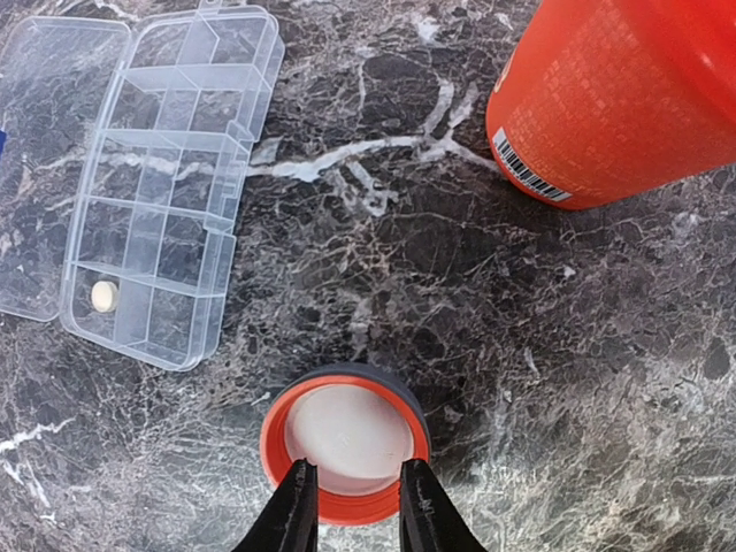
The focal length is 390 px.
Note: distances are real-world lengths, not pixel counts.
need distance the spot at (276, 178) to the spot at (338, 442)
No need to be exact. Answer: 9 cm.
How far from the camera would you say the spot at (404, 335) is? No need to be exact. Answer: 12 cm.
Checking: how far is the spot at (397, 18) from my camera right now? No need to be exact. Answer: 12 cm.
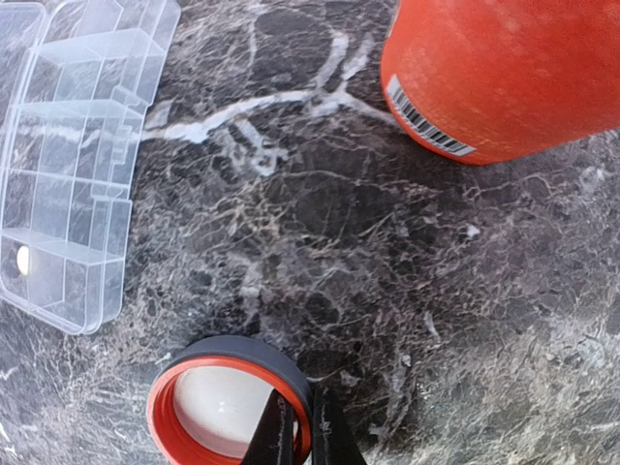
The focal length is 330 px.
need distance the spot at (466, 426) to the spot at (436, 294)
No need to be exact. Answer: 5 cm.
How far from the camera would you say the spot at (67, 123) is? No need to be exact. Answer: 11 cm.
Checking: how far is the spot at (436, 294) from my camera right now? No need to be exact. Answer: 9 cm.
